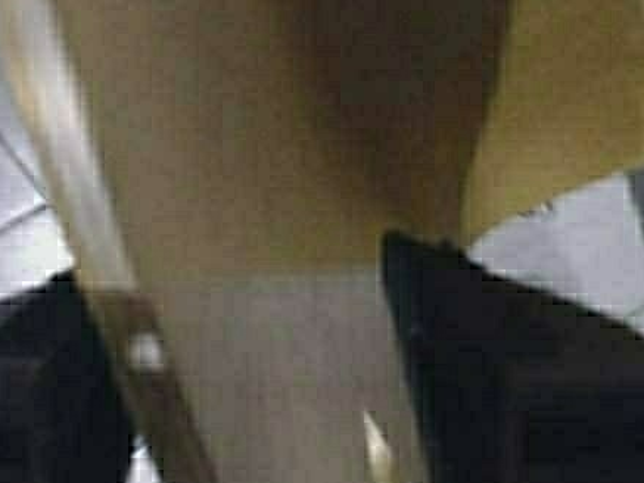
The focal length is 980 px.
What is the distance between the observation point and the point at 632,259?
1.110 metres

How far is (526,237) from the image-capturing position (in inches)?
41.64

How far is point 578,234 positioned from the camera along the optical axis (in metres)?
1.072

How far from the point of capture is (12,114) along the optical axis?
0.866m

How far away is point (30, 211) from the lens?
0.916 metres

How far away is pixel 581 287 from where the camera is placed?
43.88 inches

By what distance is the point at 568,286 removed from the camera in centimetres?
111.2

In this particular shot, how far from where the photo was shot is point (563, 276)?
1.098 metres

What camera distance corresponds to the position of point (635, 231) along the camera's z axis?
3.588ft
